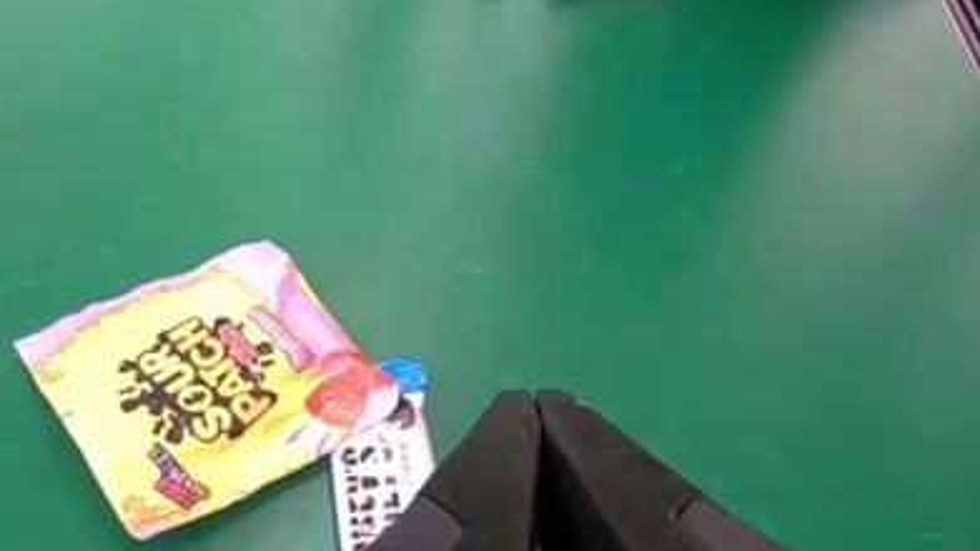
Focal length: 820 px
**Question:** will need to grip the yellow candy packet at <206, 379>, how wide is it
Roughly is fine.
**Answer:** 77 mm.

**Question:** Work out how far the yellow candy packet at <206, 379> is from the camera's viewpoint. Roughly is fine.
**Answer:** 221 mm.

